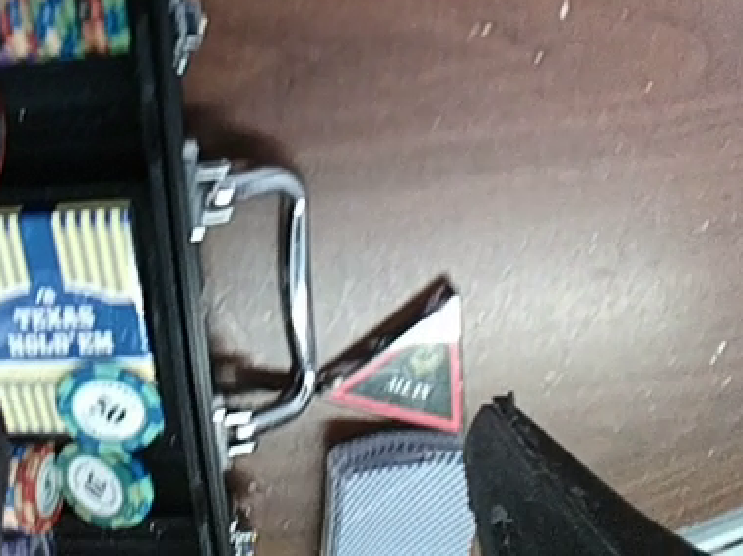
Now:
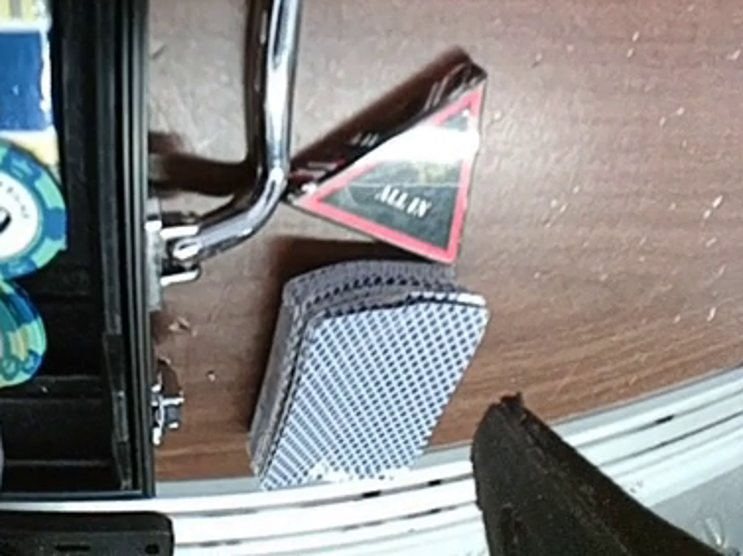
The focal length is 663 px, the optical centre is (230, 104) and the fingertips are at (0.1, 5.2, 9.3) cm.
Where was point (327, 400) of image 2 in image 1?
[367, 537]
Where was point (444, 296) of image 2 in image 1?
[453, 454]
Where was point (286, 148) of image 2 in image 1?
[313, 358]
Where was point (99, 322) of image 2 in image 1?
[187, 479]
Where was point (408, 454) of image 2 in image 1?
out of view
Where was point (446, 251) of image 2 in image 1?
[452, 421]
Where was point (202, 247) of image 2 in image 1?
[256, 426]
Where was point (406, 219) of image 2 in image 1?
[413, 401]
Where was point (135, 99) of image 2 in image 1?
[196, 337]
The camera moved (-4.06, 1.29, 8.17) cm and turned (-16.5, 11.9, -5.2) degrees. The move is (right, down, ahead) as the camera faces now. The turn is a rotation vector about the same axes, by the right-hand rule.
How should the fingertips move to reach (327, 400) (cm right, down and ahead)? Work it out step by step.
Match in image 1: (367, 537)
Lens distortion: too large to triangulate
Estimated depth ≈ 19.9 cm
Right of the camera ≈ 3.1 cm
Down from the camera ≈ 9.6 cm
Offset = (right, down, depth) − fingertips = (3.1, 9.6, 19.9) − (0.1, 5.2, 9.3) = (3.0, 4.4, 10.6) cm
Between the fingers? no
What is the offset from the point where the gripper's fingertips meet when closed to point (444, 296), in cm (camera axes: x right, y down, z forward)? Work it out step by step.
Match in image 1: (453, 454)
Lens distortion: too large to triangulate
Estimated depth ≈ 19.5 cm
Right of the camera ≈ 6.7 cm
Down from the camera ≈ 6.0 cm
Offset = (right, down, depth) − fingertips = (6.7, 6.0, 19.5) − (0.1, 5.2, 9.3) = (6.6, 0.8, 10.2) cm
Between the fingers? no
